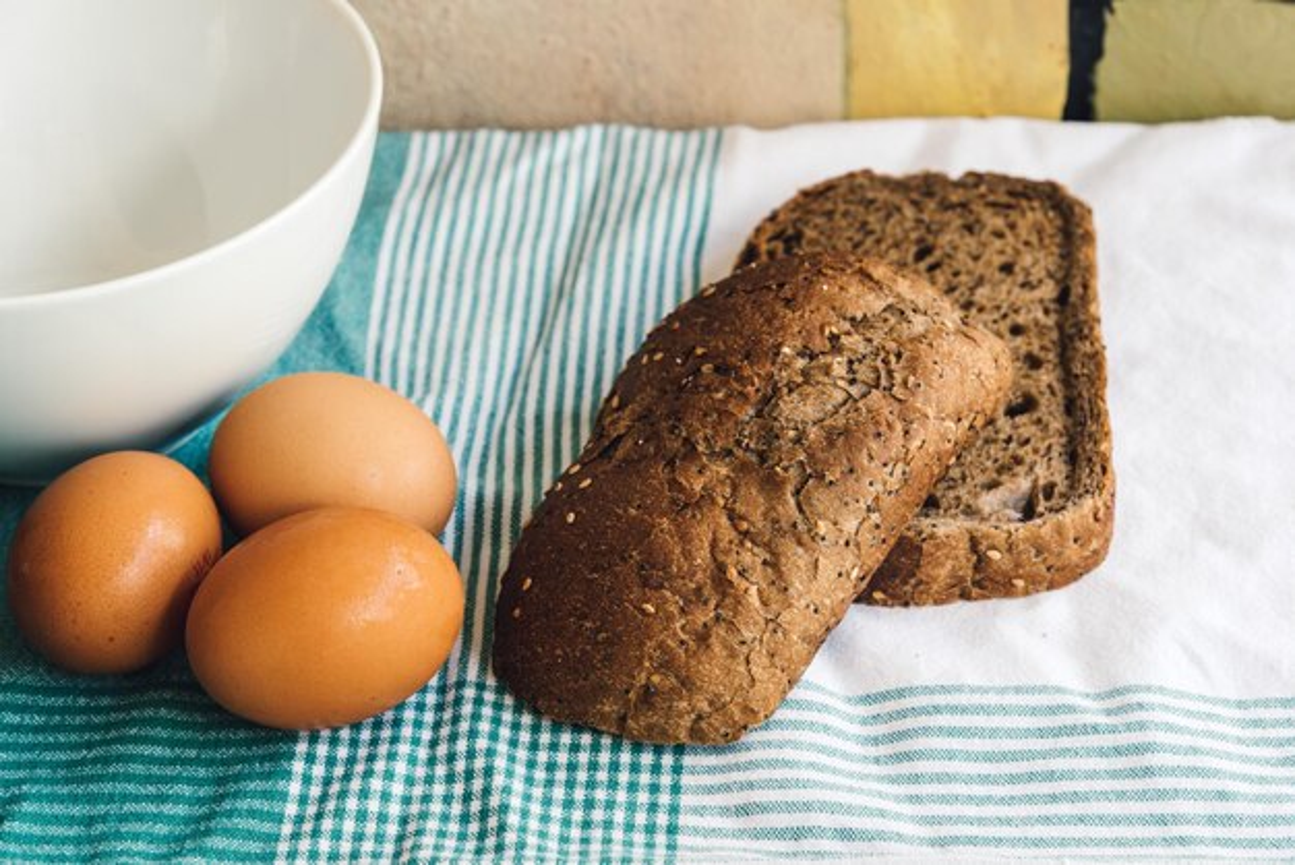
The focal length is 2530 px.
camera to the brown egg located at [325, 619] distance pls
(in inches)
I'd say 19.8 inches.
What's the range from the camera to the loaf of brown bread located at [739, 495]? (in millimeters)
The camera is 528 millimeters from the loaf of brown bread located at [739, 495].
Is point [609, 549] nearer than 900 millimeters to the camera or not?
yes
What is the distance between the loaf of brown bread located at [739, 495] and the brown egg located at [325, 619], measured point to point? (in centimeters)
The distance is about 9.0 centimeters.
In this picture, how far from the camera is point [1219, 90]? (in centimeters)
I'd say 70.2 centimeters.
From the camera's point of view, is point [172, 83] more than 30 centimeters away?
yes
